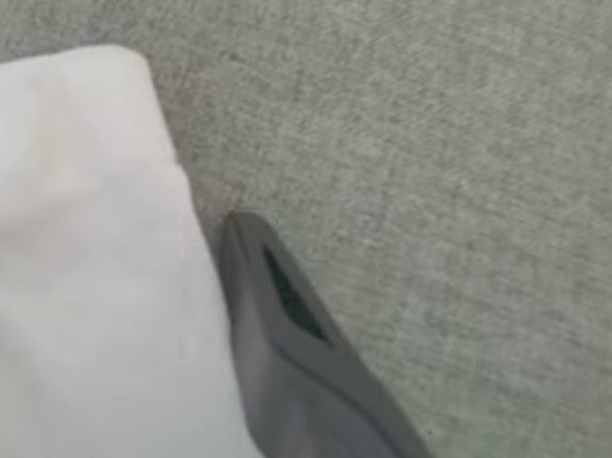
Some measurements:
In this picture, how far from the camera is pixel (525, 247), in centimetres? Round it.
Maybe 14 cm.
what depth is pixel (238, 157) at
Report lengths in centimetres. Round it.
Its depth is about 12 cm.
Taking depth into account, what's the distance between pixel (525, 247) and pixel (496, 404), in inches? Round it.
~1 in
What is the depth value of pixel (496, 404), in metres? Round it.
It's about 0.13 m away.
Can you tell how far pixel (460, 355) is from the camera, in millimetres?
Estimated at 129 mm.
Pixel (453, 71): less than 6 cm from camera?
no
